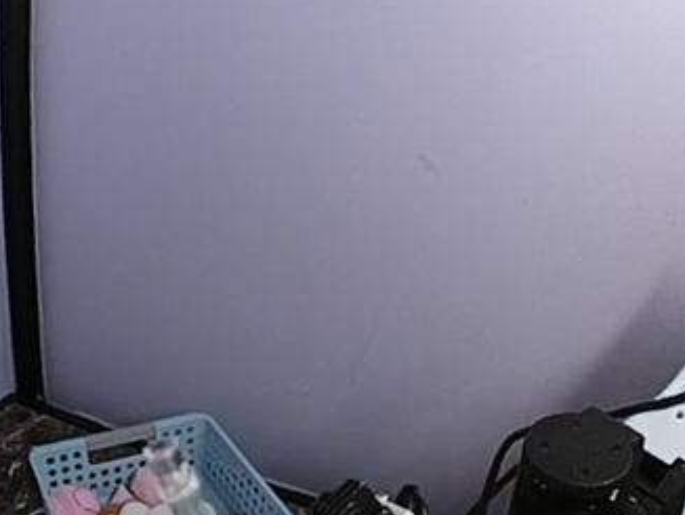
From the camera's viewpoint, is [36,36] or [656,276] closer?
[656,276]

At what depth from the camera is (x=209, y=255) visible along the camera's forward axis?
0.82 metres

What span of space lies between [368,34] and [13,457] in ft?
2.07

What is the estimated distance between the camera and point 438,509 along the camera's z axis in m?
0.83

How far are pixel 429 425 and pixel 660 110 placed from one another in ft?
1.38

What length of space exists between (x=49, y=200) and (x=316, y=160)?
1.201ft

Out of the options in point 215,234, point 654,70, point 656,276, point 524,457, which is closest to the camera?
point 524,457

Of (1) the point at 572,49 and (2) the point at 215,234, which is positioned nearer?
(1) the point at 572,49

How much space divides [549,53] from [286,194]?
309mm

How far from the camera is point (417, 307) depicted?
0.76m

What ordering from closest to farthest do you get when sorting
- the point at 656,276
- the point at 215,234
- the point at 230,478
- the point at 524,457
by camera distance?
the point at 524,457 < the point at 656,276 < the point at 230,478 < the point at 215,234

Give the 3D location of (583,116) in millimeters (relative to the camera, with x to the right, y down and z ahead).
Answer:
(230, -131, 650)

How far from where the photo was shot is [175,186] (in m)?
0.80

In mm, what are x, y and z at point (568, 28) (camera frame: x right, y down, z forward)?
(214, -209, 627)

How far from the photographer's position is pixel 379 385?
80.3cm

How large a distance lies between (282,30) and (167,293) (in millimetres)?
345

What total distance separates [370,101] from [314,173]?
0.321 ft

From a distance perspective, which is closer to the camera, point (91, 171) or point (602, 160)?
point (602, 160)

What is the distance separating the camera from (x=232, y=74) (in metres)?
0.74

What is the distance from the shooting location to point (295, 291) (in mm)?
799

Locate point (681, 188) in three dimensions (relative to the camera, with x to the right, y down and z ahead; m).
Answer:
(0.327, -0.065, 0.641)

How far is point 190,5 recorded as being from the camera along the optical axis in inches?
28.52

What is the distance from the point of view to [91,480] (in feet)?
2.36
